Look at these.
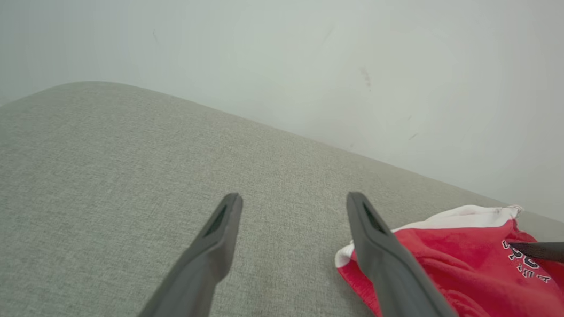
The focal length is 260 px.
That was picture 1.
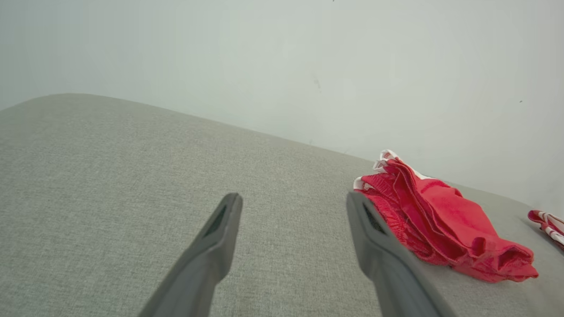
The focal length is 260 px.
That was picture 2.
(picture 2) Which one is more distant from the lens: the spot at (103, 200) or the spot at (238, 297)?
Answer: spot at (103, 200)
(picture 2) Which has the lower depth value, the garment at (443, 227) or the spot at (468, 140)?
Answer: garment at (443, 227)
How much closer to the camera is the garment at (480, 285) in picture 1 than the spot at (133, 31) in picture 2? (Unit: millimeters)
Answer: 376
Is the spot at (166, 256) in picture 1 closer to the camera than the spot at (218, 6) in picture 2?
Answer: Yes.
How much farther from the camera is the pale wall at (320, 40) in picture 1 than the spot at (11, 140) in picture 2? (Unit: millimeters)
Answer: 226
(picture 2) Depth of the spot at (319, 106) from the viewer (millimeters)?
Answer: 641
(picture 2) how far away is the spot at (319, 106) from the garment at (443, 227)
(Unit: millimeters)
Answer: 446
